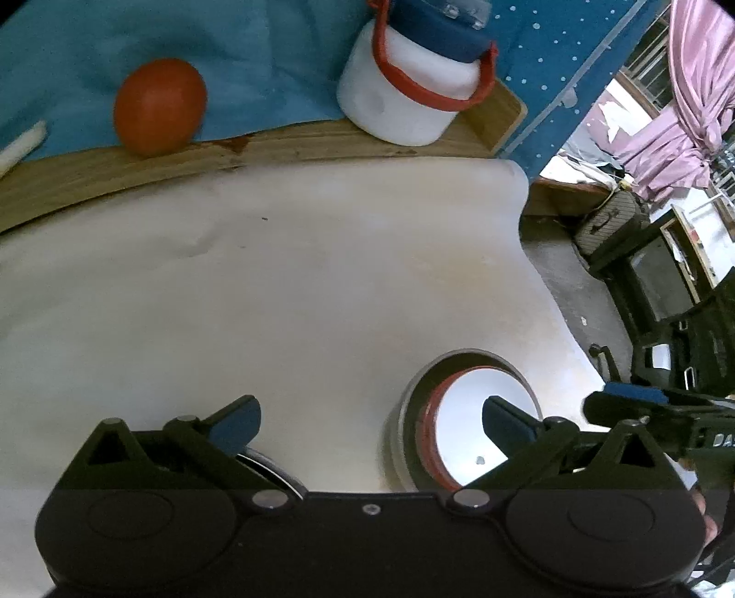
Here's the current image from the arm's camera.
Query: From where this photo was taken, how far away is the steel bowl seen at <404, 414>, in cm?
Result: 20.7 cm.
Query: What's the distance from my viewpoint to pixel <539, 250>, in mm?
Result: 1730 mm.
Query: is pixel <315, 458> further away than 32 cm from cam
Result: No.
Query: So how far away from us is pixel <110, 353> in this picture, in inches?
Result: 7.2 in.
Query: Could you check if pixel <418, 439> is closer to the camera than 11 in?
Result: Yes.
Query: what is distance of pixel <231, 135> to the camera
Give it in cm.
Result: 21.5 cm.
